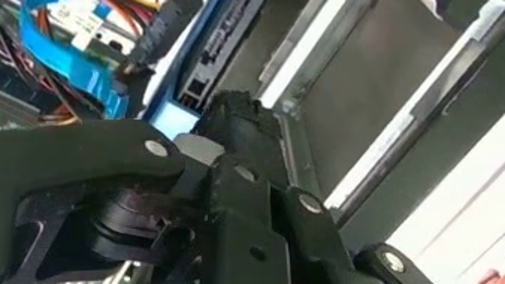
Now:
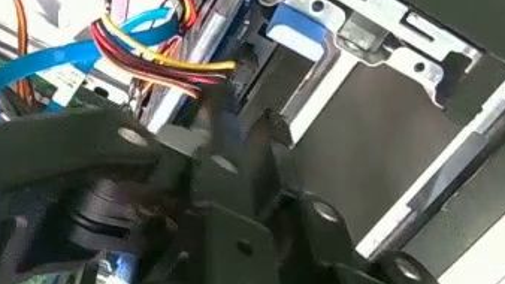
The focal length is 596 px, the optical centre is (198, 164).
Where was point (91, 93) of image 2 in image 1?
[107, 46]
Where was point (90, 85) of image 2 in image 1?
[105, 39]
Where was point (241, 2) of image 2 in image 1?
out of view
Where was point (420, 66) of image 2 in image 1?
out of view
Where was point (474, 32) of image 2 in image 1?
out of view
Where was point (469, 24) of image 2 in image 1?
out of view
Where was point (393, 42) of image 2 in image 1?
out of view
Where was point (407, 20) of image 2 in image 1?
out of view
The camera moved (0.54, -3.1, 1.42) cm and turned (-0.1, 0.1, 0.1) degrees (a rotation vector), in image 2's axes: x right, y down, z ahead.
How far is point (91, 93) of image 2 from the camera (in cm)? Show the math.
In image 1: (107, 46)
Lens distortion: small
Without the rotation = (107, 46) rotated by (0.1, -0.1, -0.1) degrees = (106, 45)
Parallax in y = 45 - 93 = -48 px
Pixels from centre = 45 - 164 = -119 px
Depth = (focal length * move down - pixels from centre * move ahead) / parallax = (596 * (-3.1) - (-119) * 1.42) / (-48) = (-1847.6 - (-168.98)) / (-48) = -1678.62 / (-48) = 35.0 cm
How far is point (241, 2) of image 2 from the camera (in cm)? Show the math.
In image 1: out of view, so can't triangulate
Estimated depth: about 17.9 cm
